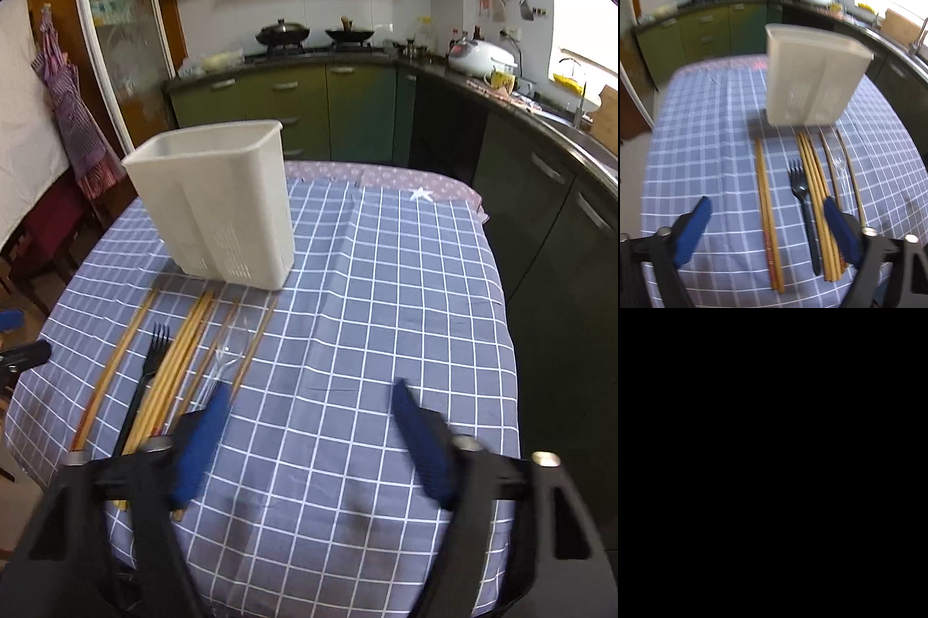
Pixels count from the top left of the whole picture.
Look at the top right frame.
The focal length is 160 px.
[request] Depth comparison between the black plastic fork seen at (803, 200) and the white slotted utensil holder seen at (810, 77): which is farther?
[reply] the black plastic fork
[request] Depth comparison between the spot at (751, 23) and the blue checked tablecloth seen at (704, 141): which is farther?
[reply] the spot at (751, 23)
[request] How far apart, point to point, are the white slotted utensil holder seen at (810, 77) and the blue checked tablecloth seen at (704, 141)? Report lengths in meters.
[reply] 0.196 m
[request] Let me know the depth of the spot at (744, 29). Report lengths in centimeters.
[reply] 127.6 cm
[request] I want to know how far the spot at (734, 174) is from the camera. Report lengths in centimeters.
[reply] 23.8 cm
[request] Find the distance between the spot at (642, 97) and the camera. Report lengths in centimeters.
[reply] 91.7 cm
